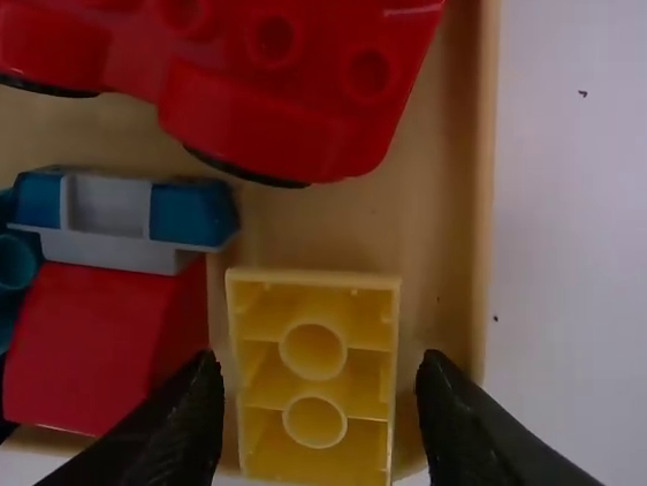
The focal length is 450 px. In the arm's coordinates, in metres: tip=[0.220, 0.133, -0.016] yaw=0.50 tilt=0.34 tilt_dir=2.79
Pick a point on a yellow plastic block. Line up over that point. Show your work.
Yellow plastic block: pixel (316, 386)
Going straight down, the gripper lands at: (316, 377)
Gap right in the picture ≈ 0.001 m
Gap up in the picture ≈ 0.002 m
Picture right, in the arm's axes = (cos(yaw), sin(yaw)) = (cos(0.50), sin(0.50)) = (0.878, 0.479)
Picture up, in the arm's axes = (-sin(yaw), cos(yaw)) = (-0.479, 0.878)
Move = gap right × picture right + gap up × picture up = 0.001 × (0.878, 0.479) + 0.002 × (-0.479, 0.878) = (0.000, 0.002) m
New position = tip + move = (0.220, 0.133) + (0.000, 0.002) = (0.220, 0.135) m
Length of the move = √(0.000² + 0.002²) = 0.002 m
Lined up to begin with (within 0.02 m)? 0.002 < 0.02, so yes
